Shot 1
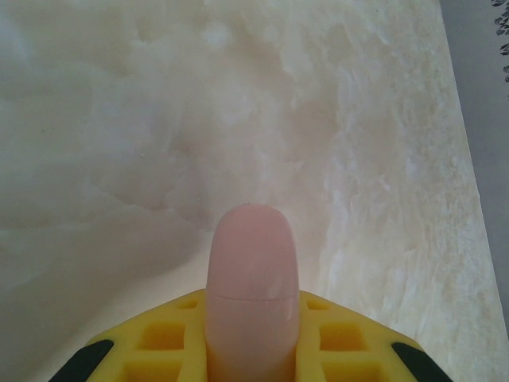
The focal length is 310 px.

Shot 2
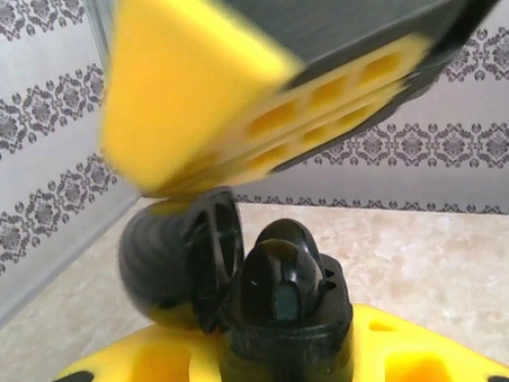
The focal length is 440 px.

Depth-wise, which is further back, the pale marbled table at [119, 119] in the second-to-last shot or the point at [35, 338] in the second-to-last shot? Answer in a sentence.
Looking at the pale marbled table at [119, 119] in the second-to-last shot and the point at [35, 338] in the second-to-last shot, the one further back is the pale marbled table at [119, 119] in the second-to-last shot.

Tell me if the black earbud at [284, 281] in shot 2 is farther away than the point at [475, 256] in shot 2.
No

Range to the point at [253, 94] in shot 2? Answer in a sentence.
The estimated depth of the point at [253, 94] in shot 2 from the camera is 2.6 inches.

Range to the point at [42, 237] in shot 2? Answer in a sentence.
Looking through the camera, the point at [42, 237] in shot 2 is about 25.6 inches away.

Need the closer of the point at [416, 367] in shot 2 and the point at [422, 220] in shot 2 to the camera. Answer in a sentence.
When the point at [416, 367] in shot 2 and the point at [422, 220] in shot 2 are compared by distance to the camera, the closer is the point at [416, 367] in shot 2.

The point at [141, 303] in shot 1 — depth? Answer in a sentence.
Looking through the camera, the point at [141, 303] in shot 1 is about 4.2 inches away.

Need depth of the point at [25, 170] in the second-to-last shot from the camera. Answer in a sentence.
Relative to the camera, the point at [25, 170] in the second-to-last shot sits at a depth of 3.5 inches.

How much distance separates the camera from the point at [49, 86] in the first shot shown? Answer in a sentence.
The camera sees the point at [49, 86] in the first shot shown at a depth of 3.7 inches.

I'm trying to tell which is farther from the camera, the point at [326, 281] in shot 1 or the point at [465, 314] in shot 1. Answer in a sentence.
From the camera's viewpoint, the farther of the point at [326, 281] in shot 1 and the point at [465, 314] in shot 1 is the point at [465, 314] in shot 1.

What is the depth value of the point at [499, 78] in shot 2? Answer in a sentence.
The point at [499, 78] in shot 2 lies at roughly 21.9 inches from the camera.

